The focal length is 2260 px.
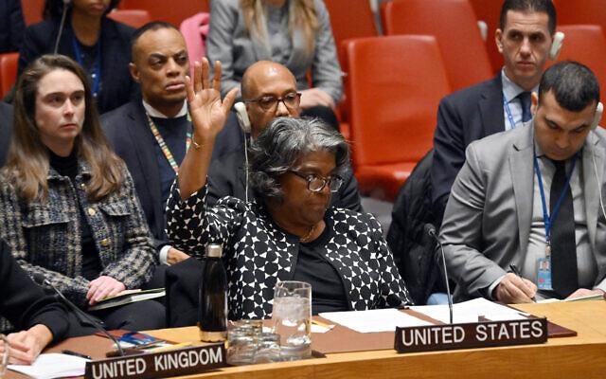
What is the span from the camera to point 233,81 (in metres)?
9.18

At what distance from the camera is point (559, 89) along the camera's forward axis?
654 cm

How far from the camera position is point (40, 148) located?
6.73m

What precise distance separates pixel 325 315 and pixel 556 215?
1.63 meters

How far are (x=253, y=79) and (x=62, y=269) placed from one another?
1234 millimetres

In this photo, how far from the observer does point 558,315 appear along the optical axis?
5.45 m

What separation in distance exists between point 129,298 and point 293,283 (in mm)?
1974

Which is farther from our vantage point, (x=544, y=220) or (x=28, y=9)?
(x=28, y=9)

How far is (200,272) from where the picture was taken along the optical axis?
549 centimetres

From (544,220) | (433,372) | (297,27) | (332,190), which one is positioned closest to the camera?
(433,372)

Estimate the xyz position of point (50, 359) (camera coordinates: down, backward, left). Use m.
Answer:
(0.35, -4.66, 0.52)

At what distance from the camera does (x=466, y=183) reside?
22.6 ft

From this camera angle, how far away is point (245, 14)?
30.4 ft

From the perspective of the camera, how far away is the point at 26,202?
649 cm

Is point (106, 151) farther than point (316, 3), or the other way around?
point (316, 3)

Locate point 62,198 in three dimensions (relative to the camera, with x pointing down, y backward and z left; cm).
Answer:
(3, -666, 71)

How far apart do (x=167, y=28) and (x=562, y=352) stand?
3.79m

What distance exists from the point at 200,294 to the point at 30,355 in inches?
15.2

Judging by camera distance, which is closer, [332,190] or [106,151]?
[332,190]

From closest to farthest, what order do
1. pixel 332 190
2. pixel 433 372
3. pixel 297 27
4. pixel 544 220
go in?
pixel 433 372 < pixel 332 190 < pixel 544 220 < pixel 297 27

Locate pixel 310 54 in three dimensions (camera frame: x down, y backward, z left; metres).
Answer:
(-0.57, -9.53, -0.03)

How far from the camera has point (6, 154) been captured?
22.7 ft

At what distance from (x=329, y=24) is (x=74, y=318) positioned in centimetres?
429
